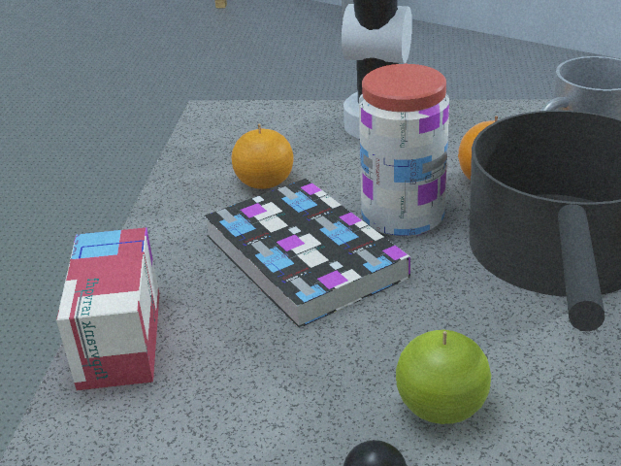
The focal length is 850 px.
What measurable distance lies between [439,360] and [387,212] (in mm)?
239

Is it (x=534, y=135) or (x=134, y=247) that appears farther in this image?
(x=534, y=135)

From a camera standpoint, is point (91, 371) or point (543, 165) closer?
point (91, 371)

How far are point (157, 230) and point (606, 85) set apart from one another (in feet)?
1.603

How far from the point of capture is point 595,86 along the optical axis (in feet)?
2.926

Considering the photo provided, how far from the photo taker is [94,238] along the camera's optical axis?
70.9 centimetres

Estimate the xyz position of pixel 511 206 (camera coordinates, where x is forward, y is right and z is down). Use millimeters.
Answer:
(702, 167, -22)

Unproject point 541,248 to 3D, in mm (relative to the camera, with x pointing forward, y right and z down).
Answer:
(705, 192, 13)

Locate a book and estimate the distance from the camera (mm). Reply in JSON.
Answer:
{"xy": [307, 250], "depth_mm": 760}

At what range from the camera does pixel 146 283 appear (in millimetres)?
680

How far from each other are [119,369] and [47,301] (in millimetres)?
1711

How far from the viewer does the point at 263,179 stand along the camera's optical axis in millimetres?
872

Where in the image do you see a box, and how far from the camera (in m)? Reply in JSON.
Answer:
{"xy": [110, 310], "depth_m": 0.627}

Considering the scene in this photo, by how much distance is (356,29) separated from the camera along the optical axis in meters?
0.916

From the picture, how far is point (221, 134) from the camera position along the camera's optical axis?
1.014 meters

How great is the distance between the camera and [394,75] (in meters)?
0.769

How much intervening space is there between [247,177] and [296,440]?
342mm

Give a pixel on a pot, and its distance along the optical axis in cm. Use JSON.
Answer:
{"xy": [532, 223], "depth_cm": 69.7}

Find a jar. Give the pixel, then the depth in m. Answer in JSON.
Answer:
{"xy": [404, 149], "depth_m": 0.753}

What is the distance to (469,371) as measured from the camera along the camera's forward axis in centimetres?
58.0

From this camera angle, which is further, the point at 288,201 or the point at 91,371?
the point at 288,201
